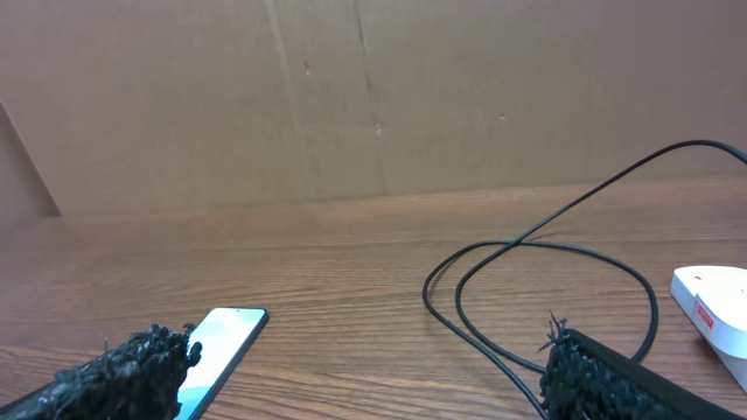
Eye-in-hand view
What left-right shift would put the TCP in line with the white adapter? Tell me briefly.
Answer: Roughly 23.1 cm right.
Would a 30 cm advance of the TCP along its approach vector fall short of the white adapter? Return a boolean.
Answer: false
